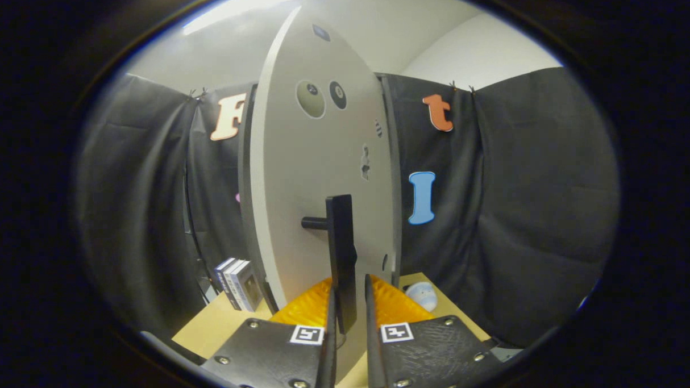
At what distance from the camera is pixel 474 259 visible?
0.95 metres

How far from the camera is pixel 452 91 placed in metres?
0.89

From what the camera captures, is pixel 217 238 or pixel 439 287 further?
pixel 439 287

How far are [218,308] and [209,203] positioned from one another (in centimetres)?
61.1

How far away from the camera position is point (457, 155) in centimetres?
91.5

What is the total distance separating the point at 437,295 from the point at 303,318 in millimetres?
878

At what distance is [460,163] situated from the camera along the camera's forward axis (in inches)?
36.04

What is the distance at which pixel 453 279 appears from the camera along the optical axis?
100.8 centimetres

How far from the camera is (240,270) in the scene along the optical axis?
1.921 ft

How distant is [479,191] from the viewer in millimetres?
927

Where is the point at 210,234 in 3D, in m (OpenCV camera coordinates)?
(-0.720, 0.231, 0.782)

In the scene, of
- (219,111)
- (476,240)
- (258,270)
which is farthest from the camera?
(476,240)

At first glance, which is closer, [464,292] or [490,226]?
[490,226]

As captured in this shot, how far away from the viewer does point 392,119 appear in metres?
0.41

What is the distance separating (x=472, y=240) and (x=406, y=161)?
74.9 cm

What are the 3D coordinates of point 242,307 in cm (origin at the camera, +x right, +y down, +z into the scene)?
(-46.3, 56.0, 57.6)

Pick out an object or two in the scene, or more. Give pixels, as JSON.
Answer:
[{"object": "light wooden tabletop", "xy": [212, 328]}, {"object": "pale grey cabinet door", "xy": [320, 180]}]

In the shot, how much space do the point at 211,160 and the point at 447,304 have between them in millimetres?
1386
